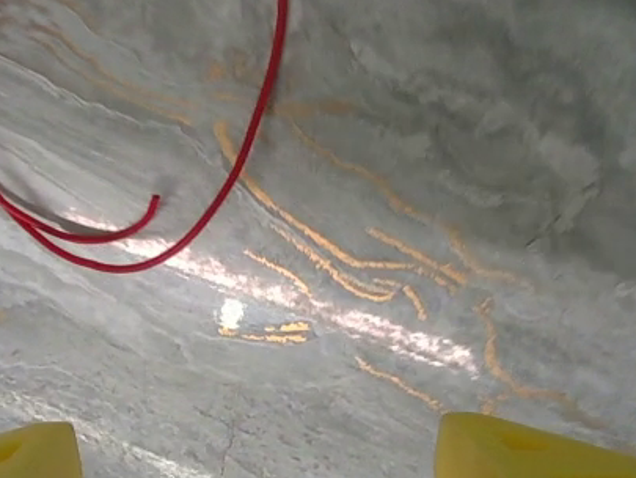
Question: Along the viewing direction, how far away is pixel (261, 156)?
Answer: About 13.0cm

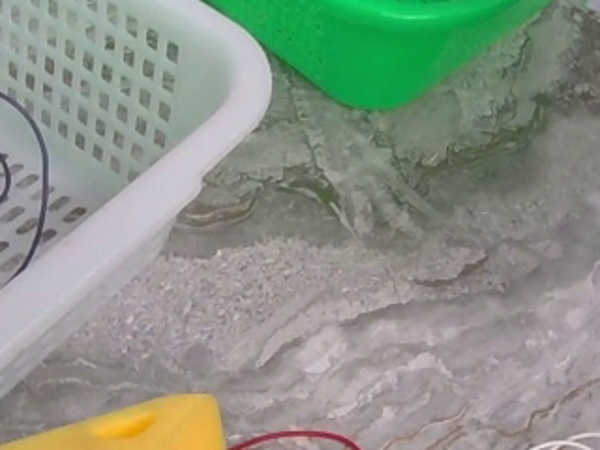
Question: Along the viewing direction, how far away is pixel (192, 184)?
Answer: About 23.0cm

